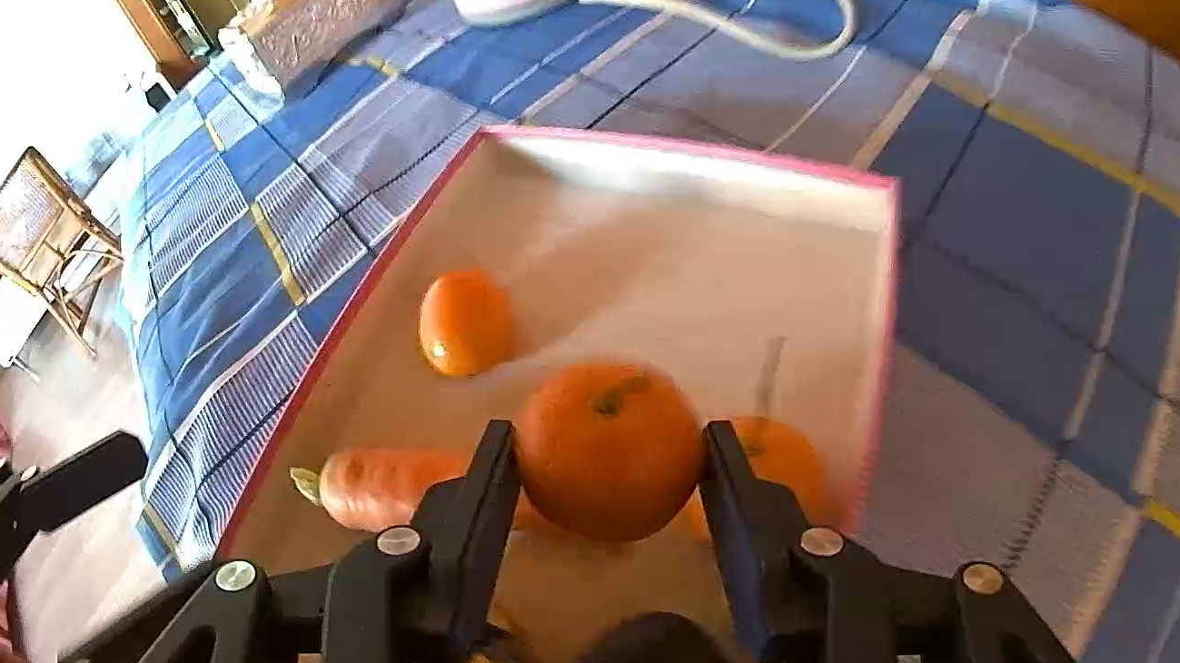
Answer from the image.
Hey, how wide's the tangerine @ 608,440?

Roughly 1.4 in.

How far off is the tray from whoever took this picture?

Roughly 8.7 in.

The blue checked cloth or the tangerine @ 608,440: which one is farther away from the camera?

The blue checked cloth.

